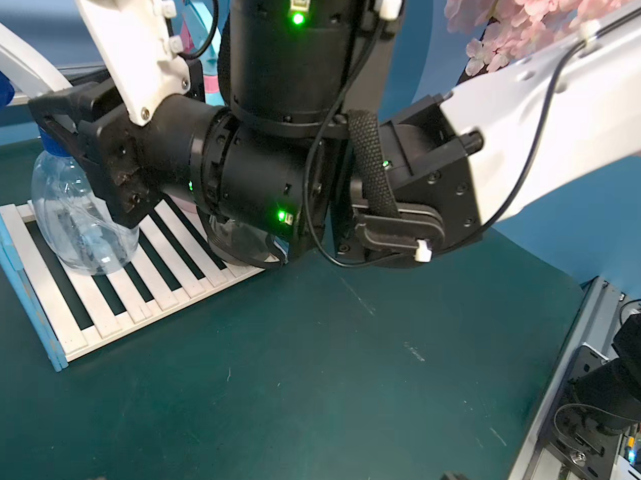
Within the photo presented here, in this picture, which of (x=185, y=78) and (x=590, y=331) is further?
(x=590, y=331)

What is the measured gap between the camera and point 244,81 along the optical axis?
156 mm

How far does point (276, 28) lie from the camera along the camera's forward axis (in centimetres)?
14.0

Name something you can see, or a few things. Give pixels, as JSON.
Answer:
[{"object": "clear bottle", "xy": [79, 224]}]

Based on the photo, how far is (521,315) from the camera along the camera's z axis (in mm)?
520

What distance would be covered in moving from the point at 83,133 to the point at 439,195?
0.181 m

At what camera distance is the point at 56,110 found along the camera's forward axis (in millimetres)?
188

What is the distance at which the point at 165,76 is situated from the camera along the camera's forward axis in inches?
7.30

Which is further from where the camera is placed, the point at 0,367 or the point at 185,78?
the point at 0,367

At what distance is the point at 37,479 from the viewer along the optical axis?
0.206 m

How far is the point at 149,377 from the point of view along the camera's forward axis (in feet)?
0.930

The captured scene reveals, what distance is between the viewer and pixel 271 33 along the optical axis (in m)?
0.141

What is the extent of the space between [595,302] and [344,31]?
63.5cm

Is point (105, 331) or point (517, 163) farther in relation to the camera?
point (105, 331)

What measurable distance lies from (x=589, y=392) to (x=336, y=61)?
46.0cm

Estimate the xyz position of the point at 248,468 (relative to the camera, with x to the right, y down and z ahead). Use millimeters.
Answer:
(-61, 182, 262)

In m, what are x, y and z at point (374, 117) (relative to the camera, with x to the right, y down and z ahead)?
(0.021, -0.047, 0.158)

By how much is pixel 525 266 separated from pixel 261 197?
1.873ft
